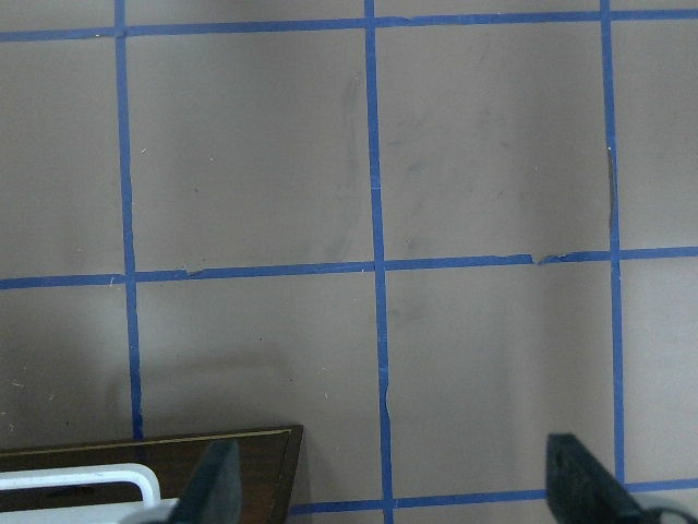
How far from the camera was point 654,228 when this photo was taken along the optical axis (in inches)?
20.19

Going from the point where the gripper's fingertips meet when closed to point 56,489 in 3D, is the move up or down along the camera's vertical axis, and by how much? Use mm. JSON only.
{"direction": "down", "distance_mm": 111}

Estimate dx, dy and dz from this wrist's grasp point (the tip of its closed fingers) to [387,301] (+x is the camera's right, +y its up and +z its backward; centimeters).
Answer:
(2.5, 2.0, -34.4)

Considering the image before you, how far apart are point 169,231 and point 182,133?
0.316ft

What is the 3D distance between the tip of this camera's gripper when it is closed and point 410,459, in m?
0.38

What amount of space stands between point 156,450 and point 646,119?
577 millimetres

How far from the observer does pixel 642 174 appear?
0.51 metres

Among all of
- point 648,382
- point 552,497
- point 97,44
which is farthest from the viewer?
point 648,382

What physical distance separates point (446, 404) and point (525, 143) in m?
0.27

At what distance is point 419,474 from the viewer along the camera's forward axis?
1.675ft

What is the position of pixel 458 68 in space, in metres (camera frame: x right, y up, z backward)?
(0.107, 0.194, -0.500)

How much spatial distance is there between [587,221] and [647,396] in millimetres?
191

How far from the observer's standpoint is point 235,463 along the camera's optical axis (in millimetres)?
139

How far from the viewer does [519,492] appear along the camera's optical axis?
51.5cm

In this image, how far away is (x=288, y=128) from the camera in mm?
496

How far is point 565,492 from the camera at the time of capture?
5.18 inches

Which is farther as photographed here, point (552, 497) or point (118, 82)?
point (118, 82)

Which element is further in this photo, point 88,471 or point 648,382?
point 648,382

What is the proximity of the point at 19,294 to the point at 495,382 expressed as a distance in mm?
477

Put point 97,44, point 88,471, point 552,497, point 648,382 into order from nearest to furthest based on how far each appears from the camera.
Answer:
point 552,497, point 88,471, point 97,44, point 648,382

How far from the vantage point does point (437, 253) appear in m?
0.51

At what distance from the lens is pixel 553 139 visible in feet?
1.66

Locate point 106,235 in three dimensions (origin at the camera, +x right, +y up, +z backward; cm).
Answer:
(-23.7, 2.8, -49.2)

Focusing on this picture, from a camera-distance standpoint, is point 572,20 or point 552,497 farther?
point 572,20

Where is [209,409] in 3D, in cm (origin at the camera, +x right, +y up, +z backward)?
(-13.9, -14.4, -50.1)

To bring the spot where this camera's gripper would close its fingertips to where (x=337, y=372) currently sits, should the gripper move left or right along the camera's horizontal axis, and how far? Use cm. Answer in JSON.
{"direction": "left", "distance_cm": 2.5}

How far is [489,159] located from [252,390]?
328 mm
